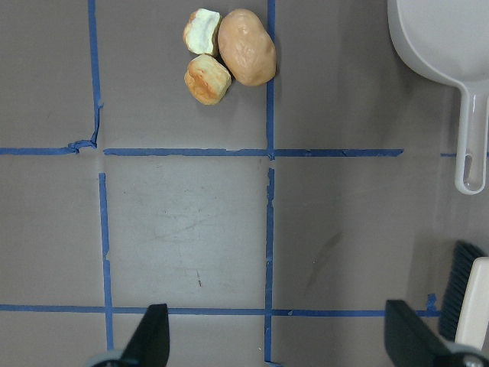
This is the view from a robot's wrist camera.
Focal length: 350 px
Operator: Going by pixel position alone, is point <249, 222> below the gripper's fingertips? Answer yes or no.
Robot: No.
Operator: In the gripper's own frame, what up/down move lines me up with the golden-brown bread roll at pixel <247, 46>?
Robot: Go 0.191 m up.
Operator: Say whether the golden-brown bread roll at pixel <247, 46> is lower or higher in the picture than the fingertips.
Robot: In the picture, the golden-brown bread roll at pixel <247, 46> appears higher than the fingertips.
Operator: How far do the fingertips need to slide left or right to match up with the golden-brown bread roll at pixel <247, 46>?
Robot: Maybe 0.014 m to the left.
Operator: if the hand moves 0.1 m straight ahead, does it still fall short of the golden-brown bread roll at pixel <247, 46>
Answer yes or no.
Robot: yes
